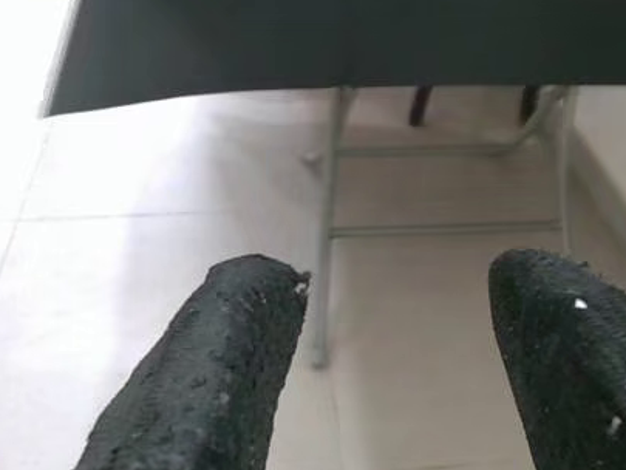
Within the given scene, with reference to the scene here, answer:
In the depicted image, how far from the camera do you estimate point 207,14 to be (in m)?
0.432

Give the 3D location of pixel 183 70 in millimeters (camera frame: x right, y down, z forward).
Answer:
(-92, -117, 451)

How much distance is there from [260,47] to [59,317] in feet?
2.561

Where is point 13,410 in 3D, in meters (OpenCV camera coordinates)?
(-0.439, 0.257, 0.951)

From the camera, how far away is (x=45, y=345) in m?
1.033

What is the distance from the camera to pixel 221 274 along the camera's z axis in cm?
8.8

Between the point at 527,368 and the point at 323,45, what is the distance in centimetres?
40.3

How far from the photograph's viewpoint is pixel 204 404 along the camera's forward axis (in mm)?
62

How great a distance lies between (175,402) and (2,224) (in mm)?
1291

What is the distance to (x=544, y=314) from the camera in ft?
0.258

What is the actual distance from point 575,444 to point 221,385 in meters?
0.039

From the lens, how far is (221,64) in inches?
17.84

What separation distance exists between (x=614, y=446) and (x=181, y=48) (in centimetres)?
42.7

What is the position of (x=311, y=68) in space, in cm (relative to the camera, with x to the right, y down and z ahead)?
(-0.1, -12.3, 46.4)

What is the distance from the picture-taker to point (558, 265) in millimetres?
84

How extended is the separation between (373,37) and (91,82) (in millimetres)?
201

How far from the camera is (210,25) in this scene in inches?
17.17

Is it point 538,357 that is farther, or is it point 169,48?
point 169,48

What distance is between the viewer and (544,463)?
77 mm
